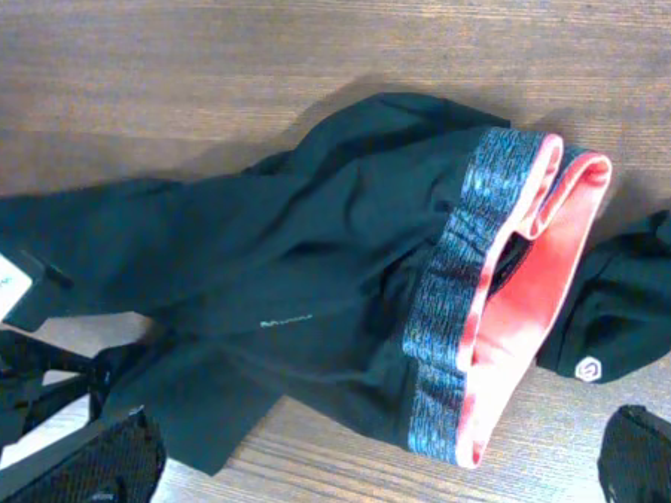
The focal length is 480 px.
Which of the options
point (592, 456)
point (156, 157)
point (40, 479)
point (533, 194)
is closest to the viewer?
point (40, 479)

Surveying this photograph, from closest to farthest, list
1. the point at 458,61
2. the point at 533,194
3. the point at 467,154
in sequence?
the point at 533,194
the point at 467,154
the point at 458,61

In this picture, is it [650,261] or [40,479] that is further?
[650,261]

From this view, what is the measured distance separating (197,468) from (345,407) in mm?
143

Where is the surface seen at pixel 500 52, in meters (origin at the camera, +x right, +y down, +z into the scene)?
(0.128, -0.154, 0.363)

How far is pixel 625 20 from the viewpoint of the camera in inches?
13.27

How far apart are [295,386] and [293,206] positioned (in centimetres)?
13.2

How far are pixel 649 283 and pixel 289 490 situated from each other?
1.003 feet

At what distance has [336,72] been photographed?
403 mm

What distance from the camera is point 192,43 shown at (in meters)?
0.448

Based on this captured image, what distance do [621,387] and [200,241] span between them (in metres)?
0.327

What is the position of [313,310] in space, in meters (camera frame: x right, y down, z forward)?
(-0.015, 0.043, 0.355)

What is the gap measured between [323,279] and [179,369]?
0.140 meters

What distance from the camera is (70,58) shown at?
1.605 feet

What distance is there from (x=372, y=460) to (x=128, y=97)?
0.386 metres

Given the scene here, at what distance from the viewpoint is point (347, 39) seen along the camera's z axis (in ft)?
1.322

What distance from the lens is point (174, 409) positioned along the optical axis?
38.7 cm

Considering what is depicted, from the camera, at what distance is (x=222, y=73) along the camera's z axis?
17.18 inches

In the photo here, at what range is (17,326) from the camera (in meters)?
0.326

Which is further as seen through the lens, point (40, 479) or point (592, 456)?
point (592, 456)

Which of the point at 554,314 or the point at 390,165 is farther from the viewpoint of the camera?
the point at 390,165

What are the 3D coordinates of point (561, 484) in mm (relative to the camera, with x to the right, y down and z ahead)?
(159, 164, 324)

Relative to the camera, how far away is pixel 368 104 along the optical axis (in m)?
0.364
